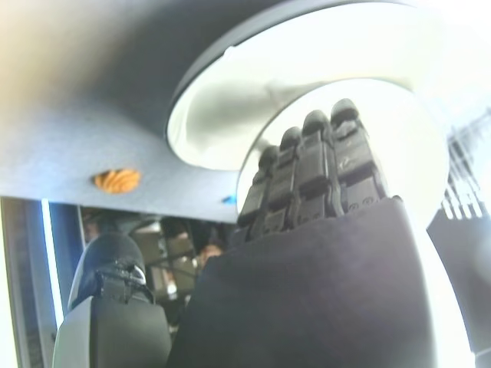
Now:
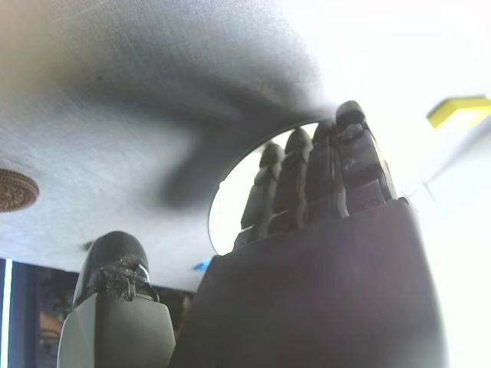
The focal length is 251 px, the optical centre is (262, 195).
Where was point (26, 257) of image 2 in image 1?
[31, 194]
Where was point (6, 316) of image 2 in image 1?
[51, 246]
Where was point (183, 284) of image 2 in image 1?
[216, 215]
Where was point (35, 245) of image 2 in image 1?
[32, 181]
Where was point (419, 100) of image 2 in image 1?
out of view
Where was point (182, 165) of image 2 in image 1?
[163, 62]
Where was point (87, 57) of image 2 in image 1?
out of view
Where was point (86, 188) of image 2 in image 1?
[46, 106]
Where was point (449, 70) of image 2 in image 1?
out of view
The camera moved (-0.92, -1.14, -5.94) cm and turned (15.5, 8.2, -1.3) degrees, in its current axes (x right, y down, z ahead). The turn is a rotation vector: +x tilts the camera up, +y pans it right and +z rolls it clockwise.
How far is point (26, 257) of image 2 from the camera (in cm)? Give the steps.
Same point in image 1: (31, 194)
Lens distortion: small
Corrected for the turn = (31, 194) rotated by (-15.5, -8.2, 1.3) degrees = (-58, 263)
Disparity in x = -58 − 26 = -84 px
Pixels from centre = -58 − 262 = -320 px
Depth = (focal length × move right − pixels from centre × move ahead) / disparity = (251 × (-0.92) − (-320) × (-5.94)) / (-84) = (-230.92 − 1900.8) / (-84) = -2131.72 / (-84) = 25.4 cm
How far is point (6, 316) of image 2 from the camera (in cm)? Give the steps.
Same point in image 1: (51, 246)
Lens distortion: too large to triangulate
Estimated depth ≈ 40.6 cm
